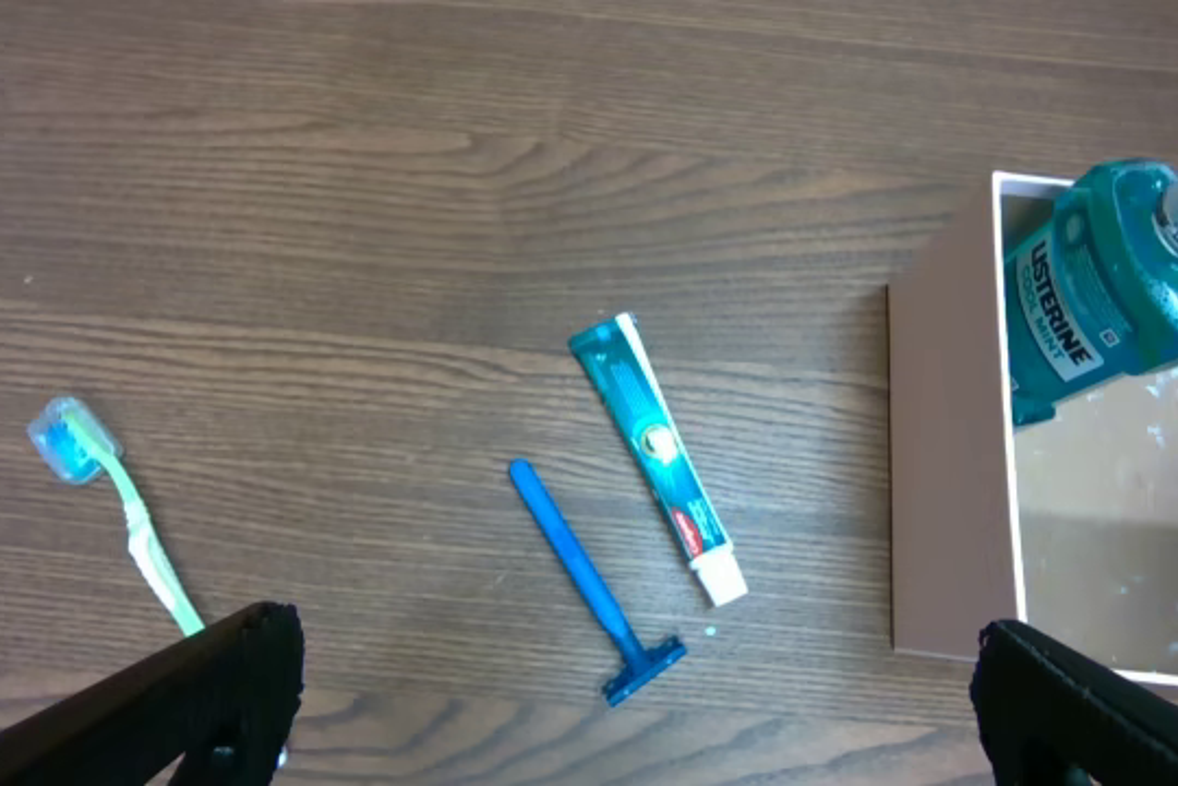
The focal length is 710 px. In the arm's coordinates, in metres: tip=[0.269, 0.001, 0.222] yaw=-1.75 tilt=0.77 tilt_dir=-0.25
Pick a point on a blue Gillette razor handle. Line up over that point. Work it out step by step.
Blue Gillette razor handle: pixel (644, 662)
Where the gripper would land: (590, 629)
Error right in the picture ≈ 0.024 m
Error up in the picture ≈ -0.013 m
Picture right, in the arm's axes = (cos(yaw), sin(yaw)) = (cos(-1.75), sin(-1.75)) = (-0.178, -0.984)
Picture up, in the arm's axes = (-sin(yaw), cos(yaw)) = (0.984, -0.178)
Move = error right · picture right + error up · picture up = 0.024 · (-0.178, -0.984) + (-0.013) · (0.984, -0.178) = (-0.017, -0.021) m
Goal = tip + move = (0.269, 0.001) + (-0.017, -0.021) = (0.252, -0.020) m
Distance to move = √((-0.017)² + (-0.021)²) = 0.027 m
Already lined up (within 0.02 m)? 0.027 ≥ 0.02, so no
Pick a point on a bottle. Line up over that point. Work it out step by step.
Bottle: pixel (1120, 280)
Where the gripper would land: (590, 629)
Error right in the picture ≈ 0.172 m
Error up in the picture ≈ 0.113 m
Picture right, in the arm's axes = (cos(yaw), sin(yaw)) = (cos(-1.75), sin(-1.75)) = (-0.178, -0.984)
Picture up, in the arm's axes = (-sin(yaw), cos(yaw)) = (0.984, -0.178)
Move = error right · picture right + error up · picture up = 0.172 · (-0.178, -0.984) + 0.113 · (0.984, -0.178) = (0.081, -0.189) m
Goal = tip + move = (0.269, 0.001) + (0.081, -0.189) = (0.350, -0.188) m
Distance to move = √(0.081² + (-0.189)²) = 0.206 m
Already lined up (within 0.02 m)? 0.206 ≥ 0.02, so no
